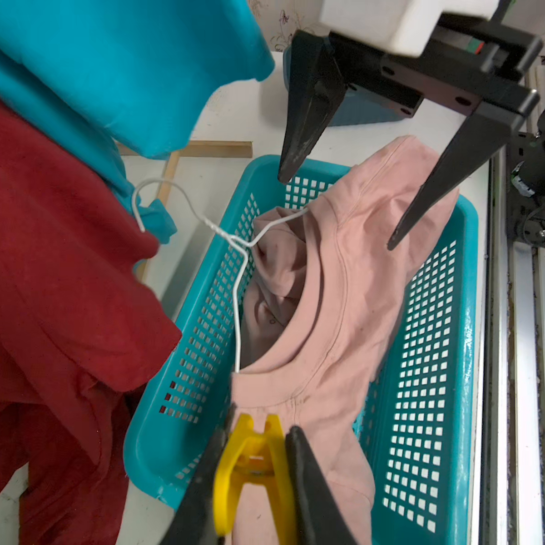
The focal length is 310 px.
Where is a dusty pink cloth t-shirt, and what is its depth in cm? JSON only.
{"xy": [331, 280], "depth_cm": 27.6}
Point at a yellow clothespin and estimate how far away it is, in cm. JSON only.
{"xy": [252, 462], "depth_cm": 7.8}
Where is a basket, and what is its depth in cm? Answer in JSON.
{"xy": [422, 387], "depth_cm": 29.7}
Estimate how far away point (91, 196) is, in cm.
17.0
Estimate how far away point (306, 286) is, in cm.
26.7
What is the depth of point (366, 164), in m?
0.295
